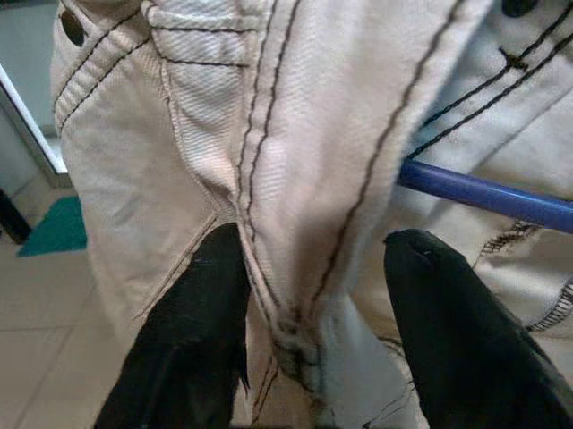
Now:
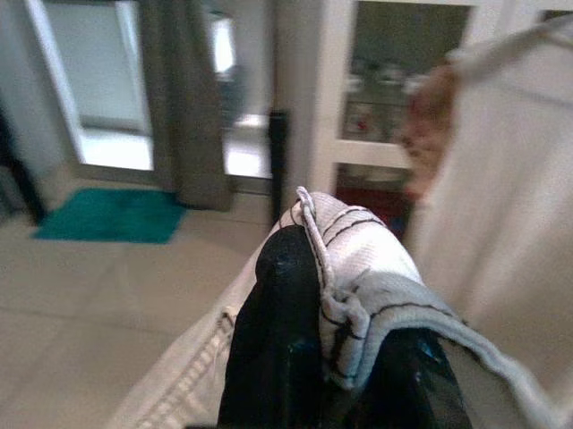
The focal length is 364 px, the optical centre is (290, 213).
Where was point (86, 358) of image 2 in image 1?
[92, 363]
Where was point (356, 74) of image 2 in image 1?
hidden
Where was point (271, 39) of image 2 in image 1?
out of view
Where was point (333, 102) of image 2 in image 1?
hidden
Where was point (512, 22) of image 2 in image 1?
out of view
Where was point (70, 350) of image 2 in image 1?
[75, 358]
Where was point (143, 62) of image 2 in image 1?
hidden
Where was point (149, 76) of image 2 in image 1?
hidden
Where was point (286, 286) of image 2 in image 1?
on the gripper
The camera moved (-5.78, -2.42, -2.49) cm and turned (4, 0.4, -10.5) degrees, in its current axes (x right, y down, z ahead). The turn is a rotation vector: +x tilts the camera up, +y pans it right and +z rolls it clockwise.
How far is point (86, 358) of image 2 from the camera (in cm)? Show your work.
Same point in image 1: (92, 363)
Lens distortion: small
Without the rotation = (92, 363) rotated by (-4, -0.4, 10.5) degrees = (56, 353)
Parallax in x = 56 - 86 = -30 px
Pixels from centre = 56 - 290 = -234 px
Depth = (focal length × move right - pixels from centre × move ahead) / parallax = (364 × (-5.78) - (-234) × (-2.49)) / (-30) = (-2103.92 - 582.66) / (-30) = -2686.58 / (-30) = 89.6 cm
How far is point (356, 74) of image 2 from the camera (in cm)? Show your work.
Same point in image 1: hidden, so can't triangulate
Estimated depth ≈ 88.2 cm
